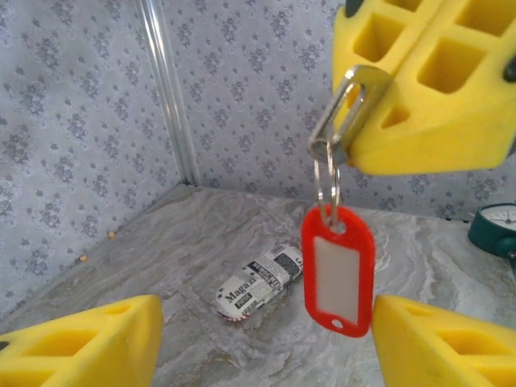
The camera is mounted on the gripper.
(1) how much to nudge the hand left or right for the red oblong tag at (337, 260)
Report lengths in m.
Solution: Best guess: 0.019 metres right.
